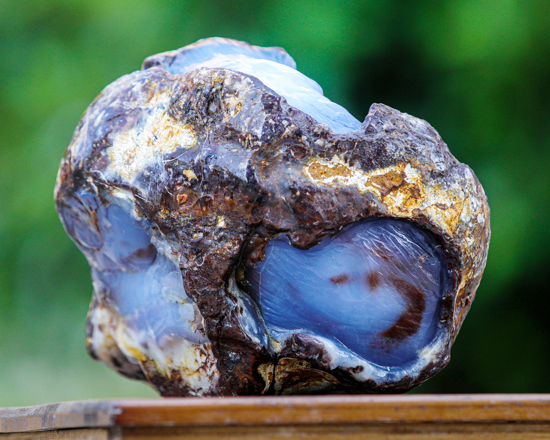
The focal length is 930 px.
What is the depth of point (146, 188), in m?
0.262
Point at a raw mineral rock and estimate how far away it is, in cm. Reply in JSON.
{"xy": [266, 229], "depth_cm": 25.2}
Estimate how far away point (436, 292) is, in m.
0.261
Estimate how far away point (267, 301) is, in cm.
26.2
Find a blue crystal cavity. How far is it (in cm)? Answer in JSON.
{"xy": [356, 289], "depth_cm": 25.9}
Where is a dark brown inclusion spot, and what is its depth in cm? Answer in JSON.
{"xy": [409, 314], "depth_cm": 26.1}
